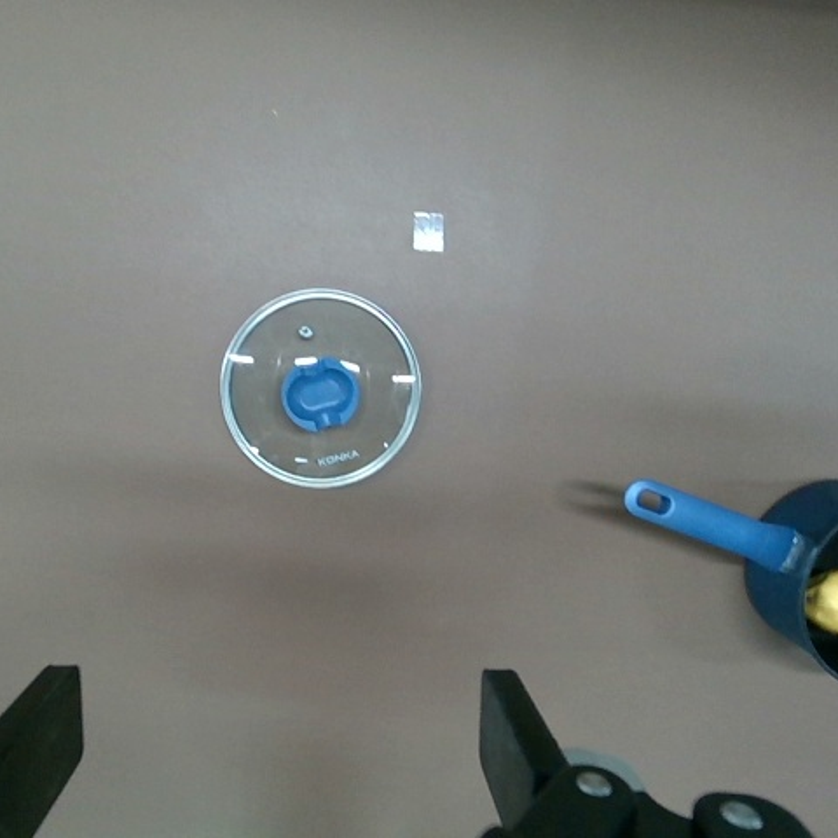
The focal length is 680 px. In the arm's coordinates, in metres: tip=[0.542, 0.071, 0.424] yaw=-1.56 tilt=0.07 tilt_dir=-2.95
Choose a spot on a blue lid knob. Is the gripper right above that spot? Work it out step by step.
Blue lid knob: pixel (323, 388)
Going straight down, the gripper lands at: (307, 428)
Offset right in the image ≈ 0.013 m
Offset up in the image ≈ 0.032 m
Image right, in the arm's axes = (cos(yaw), sin(yaw)) = (cos(-1.56), sin(-1.56)) = (0.011, -1.000)
Image up, in the arm's axes = (-sin(yaw), cos(yaw)) = (1.000, 0.011)
Move = offset right · image right + offset up · image up = 0.013 · (0.011, -1.000) + 0.032 · (1.000, 0.011) = (0.032, -0.013) m
Goal = tip + move = (0.542, 0.071) + (0.032, -0.013) = (0.574, 0.058) m
Distance to move = √(0.032² + (-0.013)²) = 0.035 m
Lined up (within 0.02 m)? 0.035 ≥ 0.02, so no
